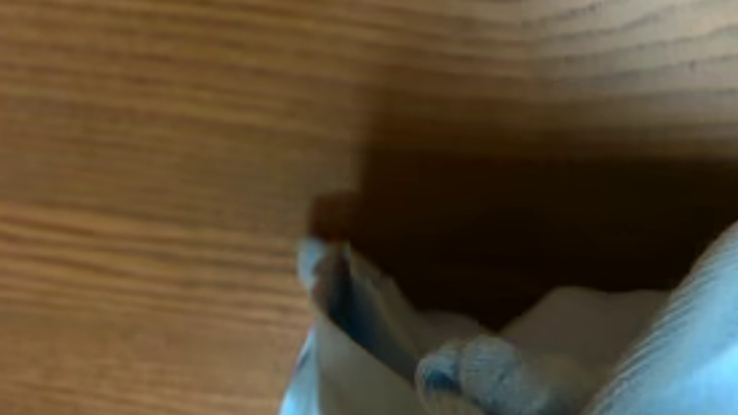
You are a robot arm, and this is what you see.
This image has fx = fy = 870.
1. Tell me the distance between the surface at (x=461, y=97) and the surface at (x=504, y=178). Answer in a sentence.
A straight line from the surface at (x=461, y=97) to the surface at (x=504, y=178) would be 3 cm long.
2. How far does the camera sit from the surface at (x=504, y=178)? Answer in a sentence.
The surface at (x=504, y=178) lies at roughly 31 cm from the camera.
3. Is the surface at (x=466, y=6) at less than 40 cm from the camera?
Yes.
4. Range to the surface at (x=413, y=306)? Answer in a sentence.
The image puts the surface at (x=413, y=306) at a depth of 33 cm.
